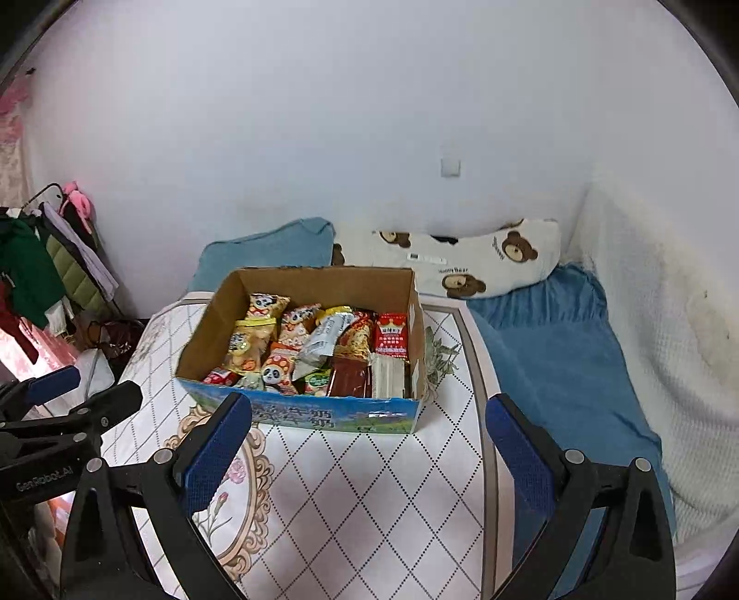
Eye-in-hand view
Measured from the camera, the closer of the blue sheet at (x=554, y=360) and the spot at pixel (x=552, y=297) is the blue sheet at (x=554, y=360).
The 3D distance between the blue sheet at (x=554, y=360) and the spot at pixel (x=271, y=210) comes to 127.4 cm.
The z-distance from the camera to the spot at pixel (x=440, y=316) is 54.4 cm.
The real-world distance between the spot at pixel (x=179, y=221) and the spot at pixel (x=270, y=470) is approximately 139.8 cm.
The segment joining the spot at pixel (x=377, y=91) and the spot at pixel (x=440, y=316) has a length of 86.6 cm.
